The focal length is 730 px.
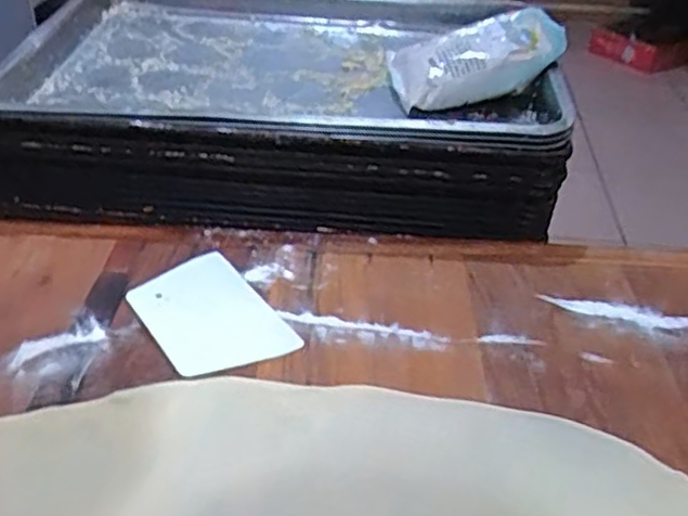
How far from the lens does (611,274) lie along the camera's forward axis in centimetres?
64.2

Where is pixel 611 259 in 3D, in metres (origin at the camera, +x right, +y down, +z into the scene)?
(0.246, 0.002, 0.675)

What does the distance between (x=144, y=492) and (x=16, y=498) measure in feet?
0.240

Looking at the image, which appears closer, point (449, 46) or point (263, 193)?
point (263, 193)

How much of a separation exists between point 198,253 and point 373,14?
0.520 m

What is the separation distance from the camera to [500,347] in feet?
1.885

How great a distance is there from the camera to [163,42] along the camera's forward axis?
3.018 feet

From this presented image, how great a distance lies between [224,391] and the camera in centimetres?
51.5

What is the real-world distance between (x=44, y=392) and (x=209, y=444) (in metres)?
0.136

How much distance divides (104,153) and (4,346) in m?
0.225

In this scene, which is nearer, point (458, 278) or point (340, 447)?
point (340, 447)

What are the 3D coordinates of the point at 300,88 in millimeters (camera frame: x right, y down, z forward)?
(-50, -196, 840)

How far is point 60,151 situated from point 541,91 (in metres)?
0.507

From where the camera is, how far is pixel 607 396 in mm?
532

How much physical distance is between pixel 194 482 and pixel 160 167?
13.62 inches

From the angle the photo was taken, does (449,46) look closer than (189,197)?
No

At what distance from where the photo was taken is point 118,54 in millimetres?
900

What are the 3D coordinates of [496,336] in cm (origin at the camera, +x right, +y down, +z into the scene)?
(12.2, 6.3, 58.5)

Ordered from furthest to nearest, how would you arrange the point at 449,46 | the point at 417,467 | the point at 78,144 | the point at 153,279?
the point at 449,46 > the point at 78,144 > the point at 153,279 > the point at 417,467

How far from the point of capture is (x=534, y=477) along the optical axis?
467mm

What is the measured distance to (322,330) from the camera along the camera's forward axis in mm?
584

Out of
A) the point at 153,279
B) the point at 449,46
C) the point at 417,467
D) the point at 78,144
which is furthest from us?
the point at 449,46

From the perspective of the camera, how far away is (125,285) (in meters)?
0.622
